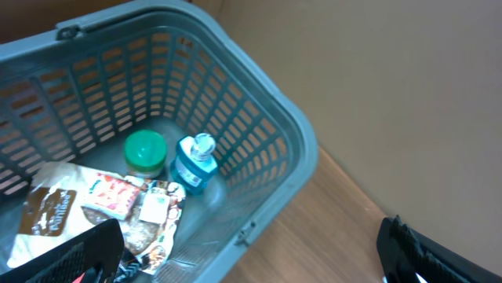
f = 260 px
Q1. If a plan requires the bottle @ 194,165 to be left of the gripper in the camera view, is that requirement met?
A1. Yes

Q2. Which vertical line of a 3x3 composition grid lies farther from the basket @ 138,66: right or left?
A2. Right

